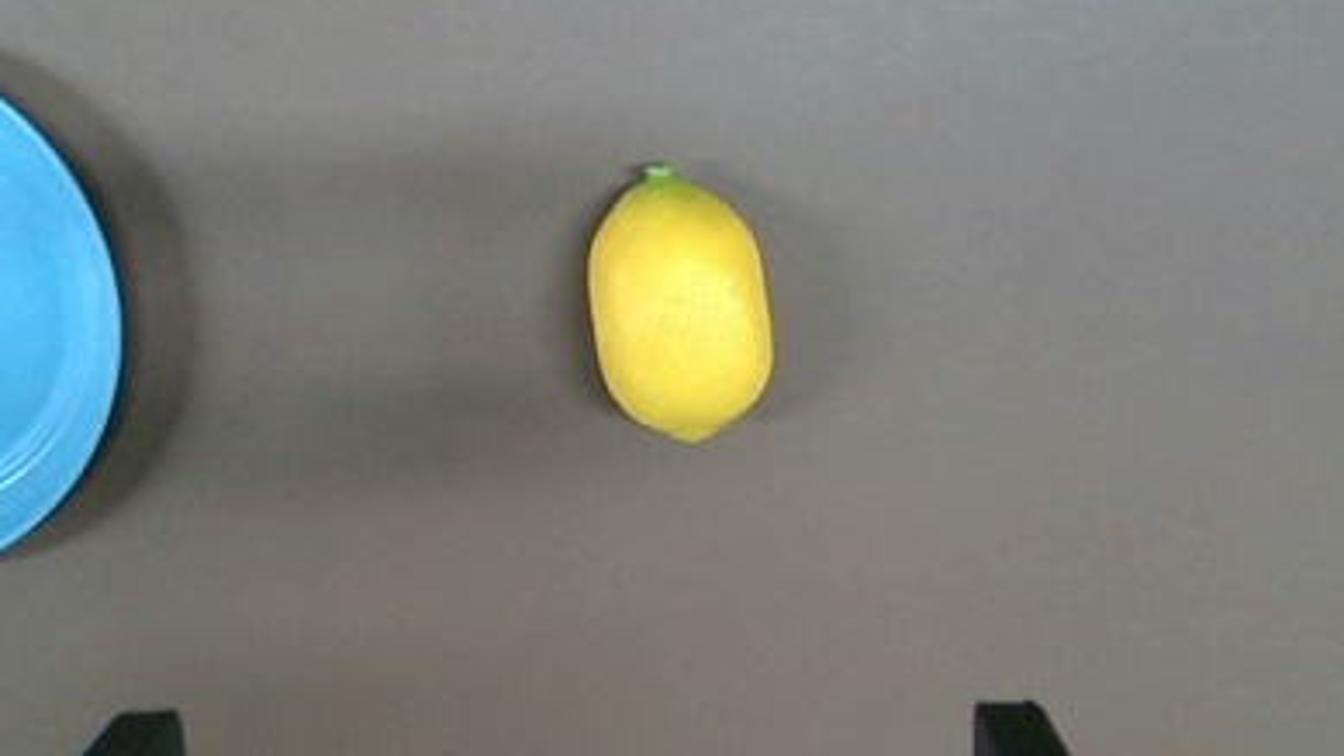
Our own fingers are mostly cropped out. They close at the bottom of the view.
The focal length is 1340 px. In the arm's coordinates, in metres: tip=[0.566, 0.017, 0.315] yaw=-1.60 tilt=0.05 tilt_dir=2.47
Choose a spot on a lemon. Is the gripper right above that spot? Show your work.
Lemon: at (675, 264)
Going straight down, the gripper lands at: (654, 292)
Offset right in the picture ≈ 0.007 m
Offset up in the picture ≈ 0.009 m
Picture right, in the arm's axes = (cos(yaw), sin(yaw)) = (cos(-1.60), sin(-1.60)) = (-0.029, -1.000)
Picture up, in the arm's axes = (-sin(yaw), cos(yaw)) = (1.000, -0.029)
Move = offset right × picture right + offset up × picture up = 0.007 × (-0.029, -1.000) + 0.009 × (1.000, -0.029) = (0.009, -0.007) m
New position = tip + move = (0.566, 0.017) + (0.009, -0.007) = (0.575, 0.010) m
Length of the move = √(0.009² + (-0.007)²) = 0.011 m
Lined up (within 0.02 m)? 0.011 < 0.02, so yes
